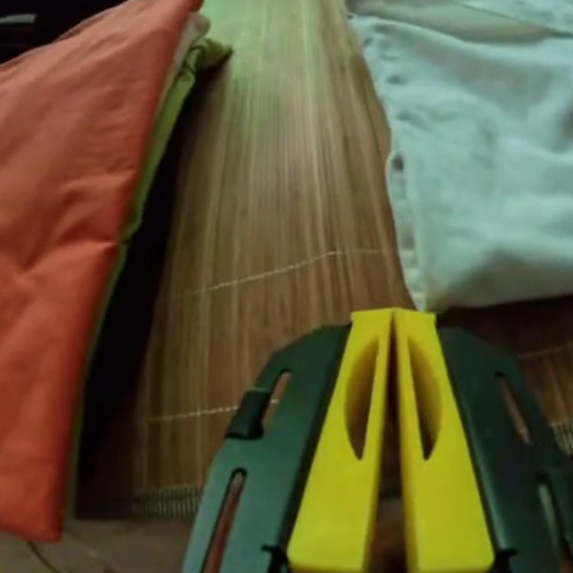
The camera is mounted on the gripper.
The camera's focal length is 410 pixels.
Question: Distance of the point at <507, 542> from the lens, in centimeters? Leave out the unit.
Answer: 5.3

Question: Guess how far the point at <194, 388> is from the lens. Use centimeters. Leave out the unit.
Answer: 22.9

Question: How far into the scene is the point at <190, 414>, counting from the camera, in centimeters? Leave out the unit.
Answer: 22.2

